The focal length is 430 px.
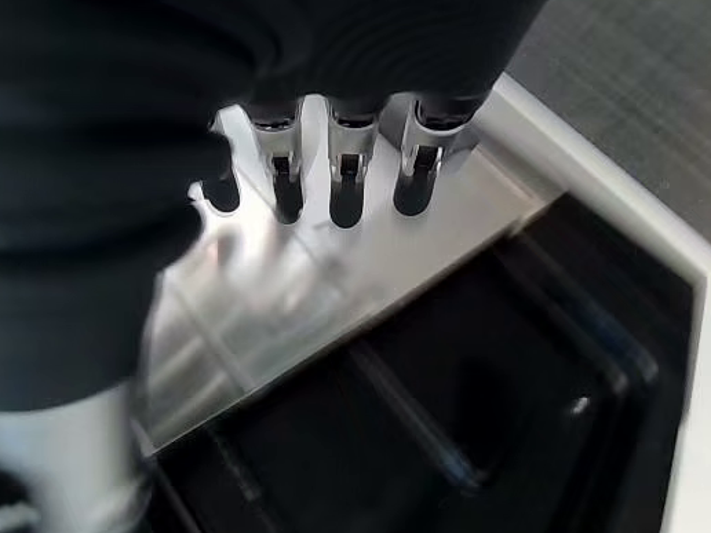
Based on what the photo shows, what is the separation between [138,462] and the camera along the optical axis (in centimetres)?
9.6

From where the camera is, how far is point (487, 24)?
0.075 metres

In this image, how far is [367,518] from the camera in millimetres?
165

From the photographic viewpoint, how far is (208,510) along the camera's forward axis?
155 mm

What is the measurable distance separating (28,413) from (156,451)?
0.383 feet

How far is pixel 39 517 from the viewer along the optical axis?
0.064 metres

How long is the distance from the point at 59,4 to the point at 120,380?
2.42 inches

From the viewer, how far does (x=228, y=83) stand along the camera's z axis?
0.059 meters

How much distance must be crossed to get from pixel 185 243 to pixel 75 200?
18 millimetres

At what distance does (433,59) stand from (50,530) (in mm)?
118

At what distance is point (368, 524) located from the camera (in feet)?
0.538

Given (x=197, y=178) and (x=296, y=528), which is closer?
(x=197, y=178)

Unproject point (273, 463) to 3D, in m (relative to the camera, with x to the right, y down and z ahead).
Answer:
(-0.032, 0.076, 0.166)

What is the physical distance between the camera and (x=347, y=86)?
3.19 inches

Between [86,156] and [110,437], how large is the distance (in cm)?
6.3

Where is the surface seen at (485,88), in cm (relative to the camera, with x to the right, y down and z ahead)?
(2.7, -3.7, 9.5)

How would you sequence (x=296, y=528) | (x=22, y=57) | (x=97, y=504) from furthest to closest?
(x=296, y=528) > (x=97, y=504) > (x=22, y=57)

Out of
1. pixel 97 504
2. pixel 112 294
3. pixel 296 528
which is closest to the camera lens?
pixel 112 294

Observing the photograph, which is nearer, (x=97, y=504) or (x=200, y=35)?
(x=200, y=35)

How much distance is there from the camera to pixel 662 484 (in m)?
0.211

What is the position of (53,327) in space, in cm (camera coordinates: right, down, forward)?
(-4.2, 0.8, 5.7)

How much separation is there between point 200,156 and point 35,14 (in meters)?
0.025
